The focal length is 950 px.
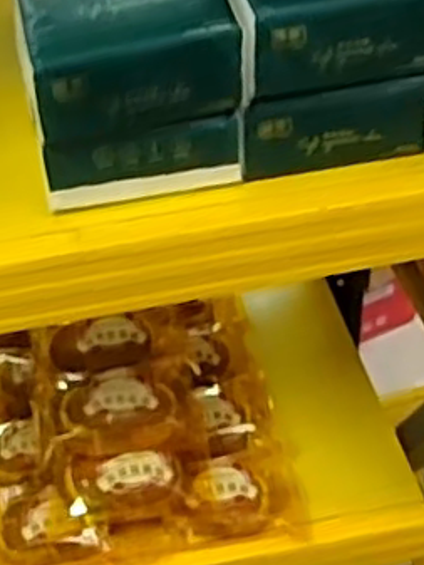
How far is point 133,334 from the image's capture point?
0.844 m

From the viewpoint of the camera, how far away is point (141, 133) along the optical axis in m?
0.541

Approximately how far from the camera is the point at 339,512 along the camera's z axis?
0.859 metres

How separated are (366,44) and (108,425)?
0.391m

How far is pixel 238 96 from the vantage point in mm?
541

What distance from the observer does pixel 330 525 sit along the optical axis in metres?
0.844

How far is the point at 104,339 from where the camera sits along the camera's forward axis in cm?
84.4

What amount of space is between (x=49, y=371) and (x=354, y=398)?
301 mm

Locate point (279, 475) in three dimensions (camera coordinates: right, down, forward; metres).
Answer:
(0.057, 0.166, 0.868)

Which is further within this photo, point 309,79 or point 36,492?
point 36,492

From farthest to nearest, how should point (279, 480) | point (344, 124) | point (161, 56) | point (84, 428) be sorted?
point (279, 480), point (84, 428), point (344, 124), point (161, 56)

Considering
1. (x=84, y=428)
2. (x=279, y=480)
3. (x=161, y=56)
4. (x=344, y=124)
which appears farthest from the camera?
(x=279, y=480)

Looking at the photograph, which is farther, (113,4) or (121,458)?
(121,458)

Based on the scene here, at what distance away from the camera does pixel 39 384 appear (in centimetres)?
82.9

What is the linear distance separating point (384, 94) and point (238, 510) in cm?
39.4

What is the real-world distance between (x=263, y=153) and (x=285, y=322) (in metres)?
0.443

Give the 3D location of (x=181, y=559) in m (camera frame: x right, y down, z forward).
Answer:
(-0.027, 0.227, 0.828)

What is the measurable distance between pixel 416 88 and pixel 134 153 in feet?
0.565

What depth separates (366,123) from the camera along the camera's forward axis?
1.891ft

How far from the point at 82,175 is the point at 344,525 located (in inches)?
17.11

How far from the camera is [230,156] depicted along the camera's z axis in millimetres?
569

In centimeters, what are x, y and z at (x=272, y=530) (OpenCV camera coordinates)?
(4.8, 20.2, 82.4)

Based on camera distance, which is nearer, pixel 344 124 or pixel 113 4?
pixel 113 4
